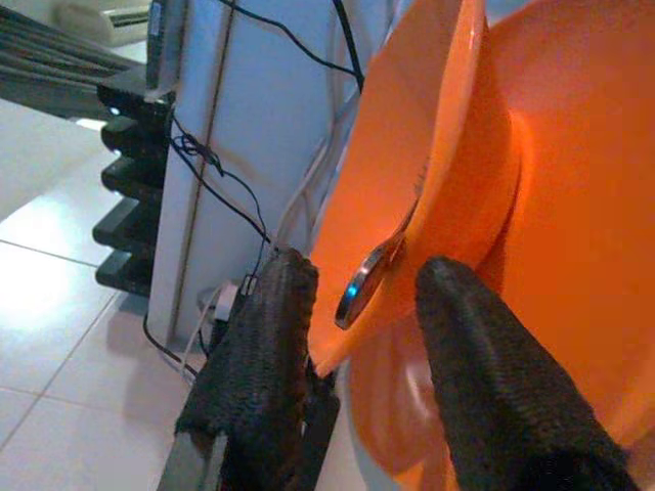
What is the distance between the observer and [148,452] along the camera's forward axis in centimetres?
58.9

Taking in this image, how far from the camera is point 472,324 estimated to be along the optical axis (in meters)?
0.073

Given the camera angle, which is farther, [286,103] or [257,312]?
[286,103]

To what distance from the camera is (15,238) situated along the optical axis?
0.826 m

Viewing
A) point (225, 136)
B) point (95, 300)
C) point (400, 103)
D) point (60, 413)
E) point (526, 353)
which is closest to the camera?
point (526, 353)

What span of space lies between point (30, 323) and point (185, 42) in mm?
570

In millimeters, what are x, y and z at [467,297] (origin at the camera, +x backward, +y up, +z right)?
(-79, -9, 26)

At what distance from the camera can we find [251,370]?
0.065 meters

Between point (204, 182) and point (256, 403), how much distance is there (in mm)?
476

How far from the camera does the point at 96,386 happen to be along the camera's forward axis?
644 millimetres

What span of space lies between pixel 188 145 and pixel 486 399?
46.0 centimetres

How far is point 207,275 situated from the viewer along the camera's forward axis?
61.2 cm

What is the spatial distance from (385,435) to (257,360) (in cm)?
16.2

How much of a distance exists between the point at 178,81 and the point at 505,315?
17.47 inches

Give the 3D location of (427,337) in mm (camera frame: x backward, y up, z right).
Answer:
(-91, -19, 22)

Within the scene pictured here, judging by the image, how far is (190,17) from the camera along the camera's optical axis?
1.293 ft

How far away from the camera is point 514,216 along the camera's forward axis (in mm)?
168

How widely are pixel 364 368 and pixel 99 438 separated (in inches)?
20.87

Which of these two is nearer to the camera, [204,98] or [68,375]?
[204,98]

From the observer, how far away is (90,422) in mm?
602

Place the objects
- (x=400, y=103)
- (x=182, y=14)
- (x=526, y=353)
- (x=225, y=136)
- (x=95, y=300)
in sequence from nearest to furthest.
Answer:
(x=526, y=353)
(x=400, y=103)
(x=182, y=14)
(x=225, y=136)
(x=95, y=300)

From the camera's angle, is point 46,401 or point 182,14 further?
point 46,401

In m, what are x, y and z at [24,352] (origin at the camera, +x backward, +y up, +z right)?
(-0.659, -0.159, -0.485)
